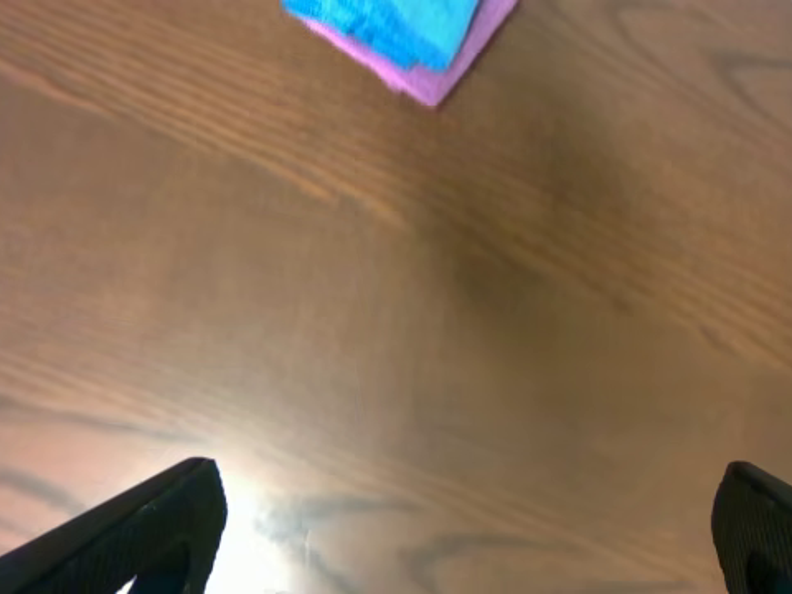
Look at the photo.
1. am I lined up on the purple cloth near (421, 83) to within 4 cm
no
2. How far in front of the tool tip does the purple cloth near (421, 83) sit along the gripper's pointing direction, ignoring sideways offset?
approximately 34 cm
